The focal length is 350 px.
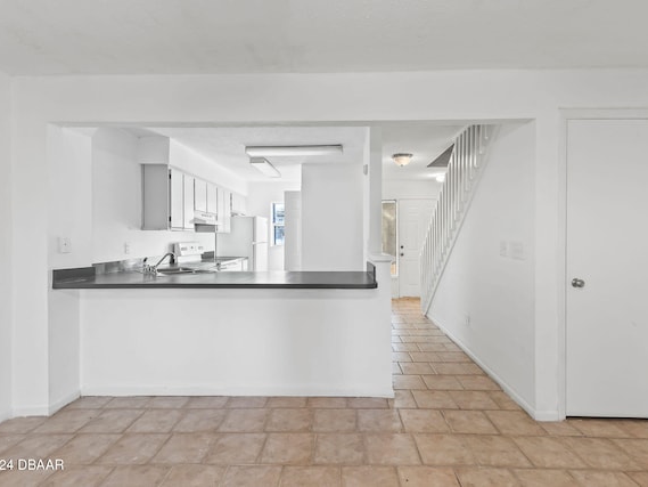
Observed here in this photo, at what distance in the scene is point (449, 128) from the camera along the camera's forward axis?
3.88 meters

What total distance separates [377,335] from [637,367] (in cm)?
186

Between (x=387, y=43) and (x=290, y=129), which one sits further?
(x=290, y=129)

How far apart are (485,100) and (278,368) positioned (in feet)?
8.64

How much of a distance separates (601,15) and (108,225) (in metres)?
4.18

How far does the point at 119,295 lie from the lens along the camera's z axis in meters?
3.03

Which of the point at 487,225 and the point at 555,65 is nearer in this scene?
the point at 555,65

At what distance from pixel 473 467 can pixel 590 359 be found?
1.25 m

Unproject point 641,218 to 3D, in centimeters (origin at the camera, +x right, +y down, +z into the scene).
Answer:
(225, -18, 242)

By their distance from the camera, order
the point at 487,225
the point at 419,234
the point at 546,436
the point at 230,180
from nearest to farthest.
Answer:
1. the point at 546,436
2. the point at 487,225
3. the point at 230,180
4. the point at 419,234

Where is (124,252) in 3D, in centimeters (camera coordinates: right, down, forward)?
(-213, 10, 386)

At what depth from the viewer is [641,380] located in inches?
96.3

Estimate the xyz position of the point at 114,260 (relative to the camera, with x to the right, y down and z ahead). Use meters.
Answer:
(-2.14, 0.18, 3.70)

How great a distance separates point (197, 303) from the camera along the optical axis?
3.01 metres

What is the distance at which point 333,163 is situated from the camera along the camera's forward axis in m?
5.36

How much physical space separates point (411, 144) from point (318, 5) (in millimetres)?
3023

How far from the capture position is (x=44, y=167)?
8.84 ft

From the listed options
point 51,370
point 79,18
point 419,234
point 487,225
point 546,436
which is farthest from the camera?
point 419,234

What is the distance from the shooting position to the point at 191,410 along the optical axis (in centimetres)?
275

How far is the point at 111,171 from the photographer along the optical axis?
11.9ft

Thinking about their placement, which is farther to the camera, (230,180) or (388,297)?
(230,180)

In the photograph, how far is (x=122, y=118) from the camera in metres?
2.66

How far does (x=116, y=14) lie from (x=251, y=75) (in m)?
0.90
